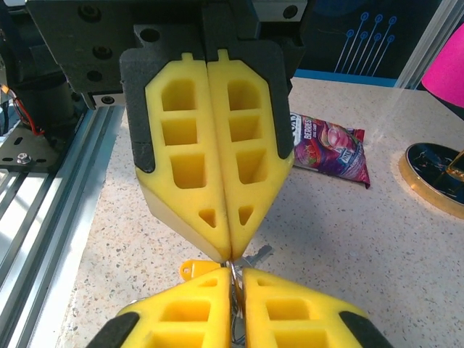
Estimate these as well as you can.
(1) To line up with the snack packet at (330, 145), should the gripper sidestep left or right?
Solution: Right.
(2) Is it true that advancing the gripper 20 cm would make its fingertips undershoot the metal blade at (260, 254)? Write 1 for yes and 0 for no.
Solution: 0
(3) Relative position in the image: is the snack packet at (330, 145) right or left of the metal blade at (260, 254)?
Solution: Right.
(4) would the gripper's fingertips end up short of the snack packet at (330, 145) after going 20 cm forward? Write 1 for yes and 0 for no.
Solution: 1
